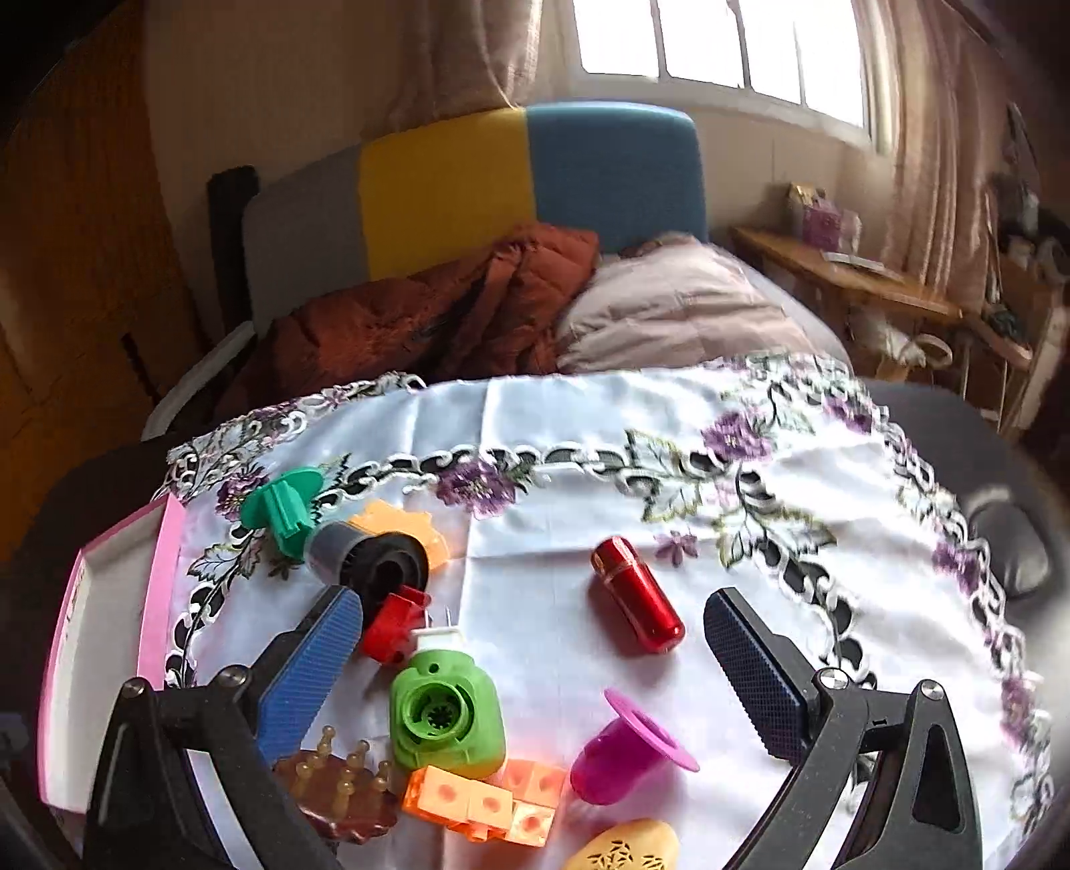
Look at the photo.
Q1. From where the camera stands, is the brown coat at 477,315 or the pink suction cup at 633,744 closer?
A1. The pink suction cup, it seems.

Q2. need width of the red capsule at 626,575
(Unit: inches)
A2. Around 0.9 inches across.

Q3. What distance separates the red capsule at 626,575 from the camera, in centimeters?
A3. Somewhere near 21.0 centimeters.

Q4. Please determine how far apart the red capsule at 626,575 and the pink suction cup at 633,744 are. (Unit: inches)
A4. My estimate is 3.7 inches.

